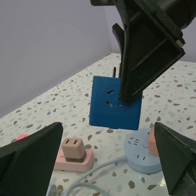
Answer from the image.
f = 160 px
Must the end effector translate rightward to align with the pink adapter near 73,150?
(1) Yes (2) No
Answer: 2
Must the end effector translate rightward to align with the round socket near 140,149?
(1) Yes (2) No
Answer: 1
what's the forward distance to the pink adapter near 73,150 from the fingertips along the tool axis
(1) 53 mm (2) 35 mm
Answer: 1
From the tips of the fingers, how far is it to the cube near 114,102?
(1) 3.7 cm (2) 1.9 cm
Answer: 1
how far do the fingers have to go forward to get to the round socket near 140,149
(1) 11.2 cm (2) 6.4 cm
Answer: 2
